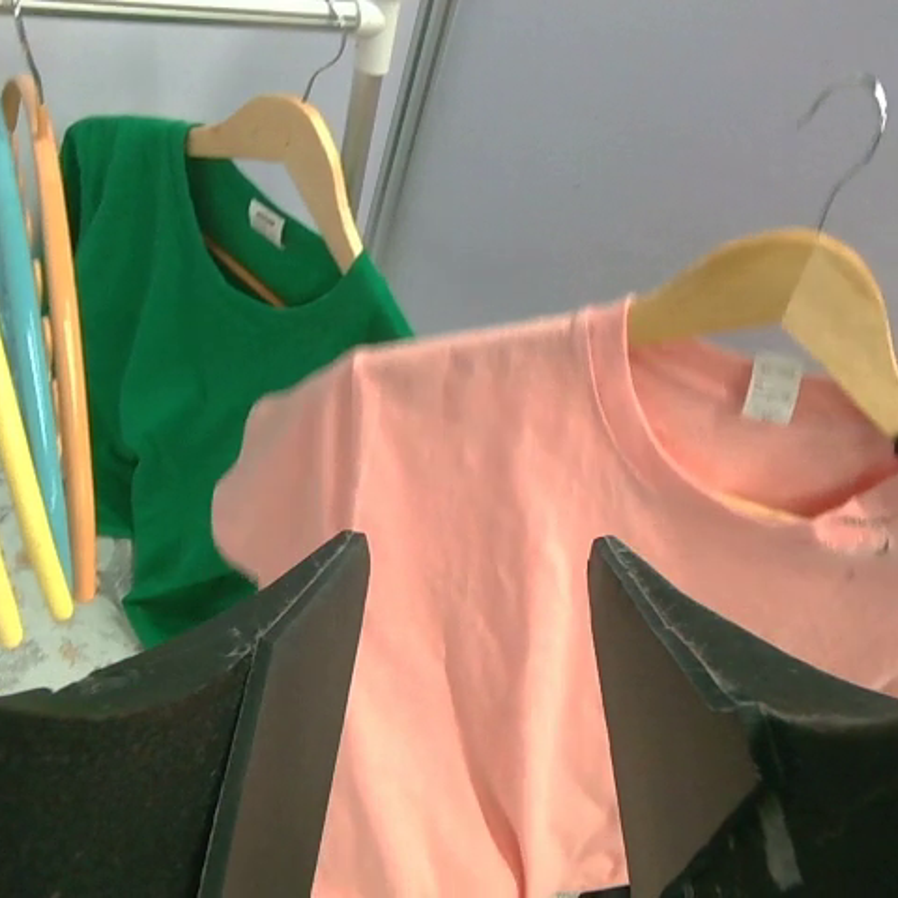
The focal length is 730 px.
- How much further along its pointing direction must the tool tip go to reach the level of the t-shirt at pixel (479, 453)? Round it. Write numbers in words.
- Eighteen centimetres
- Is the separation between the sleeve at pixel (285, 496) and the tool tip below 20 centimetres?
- No
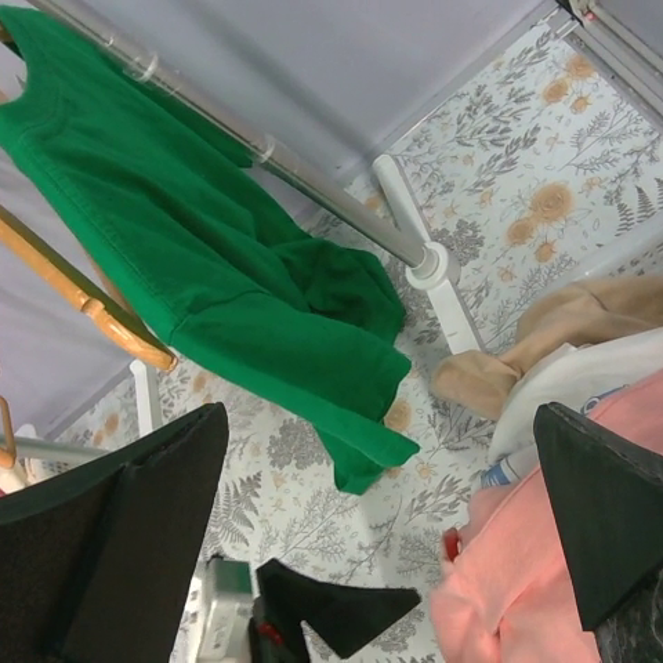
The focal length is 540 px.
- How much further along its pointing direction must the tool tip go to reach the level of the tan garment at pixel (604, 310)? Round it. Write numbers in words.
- Eighteen centimetres
